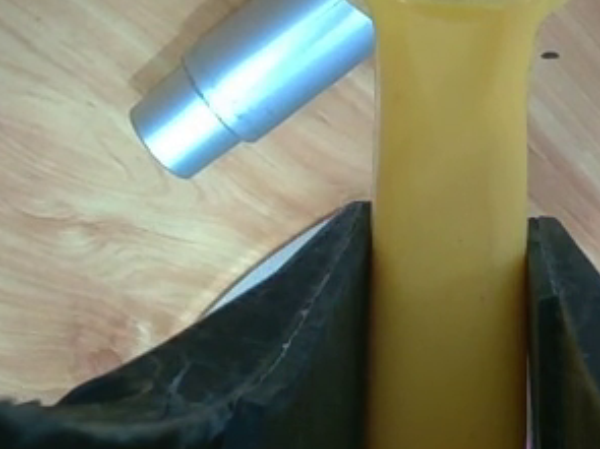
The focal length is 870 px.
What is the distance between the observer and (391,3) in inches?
4.90

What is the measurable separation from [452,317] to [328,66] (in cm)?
13.2

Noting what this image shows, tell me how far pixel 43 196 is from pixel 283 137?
0.070 m

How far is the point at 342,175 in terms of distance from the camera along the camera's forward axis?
292mm

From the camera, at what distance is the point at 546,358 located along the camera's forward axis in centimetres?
9.3

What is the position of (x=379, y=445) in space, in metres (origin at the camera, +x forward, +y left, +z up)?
(0.116, -0.011, -0.028)

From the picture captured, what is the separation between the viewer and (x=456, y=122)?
0.394ft

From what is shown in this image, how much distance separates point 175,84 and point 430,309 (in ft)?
0.470

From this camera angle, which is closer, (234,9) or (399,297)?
(399,297)

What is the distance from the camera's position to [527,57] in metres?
0.124

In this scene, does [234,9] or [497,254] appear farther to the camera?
[234,9]

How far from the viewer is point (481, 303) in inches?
4.53

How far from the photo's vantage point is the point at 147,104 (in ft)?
0.804

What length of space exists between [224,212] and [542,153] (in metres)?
0.115

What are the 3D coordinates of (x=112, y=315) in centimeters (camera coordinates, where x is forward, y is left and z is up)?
(29.8, 5.6, -2.8)

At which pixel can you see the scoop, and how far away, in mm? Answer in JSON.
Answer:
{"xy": [450, 106], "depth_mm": 121}

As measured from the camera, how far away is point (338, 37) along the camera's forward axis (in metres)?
0.231

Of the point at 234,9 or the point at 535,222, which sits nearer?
the point at 535,222
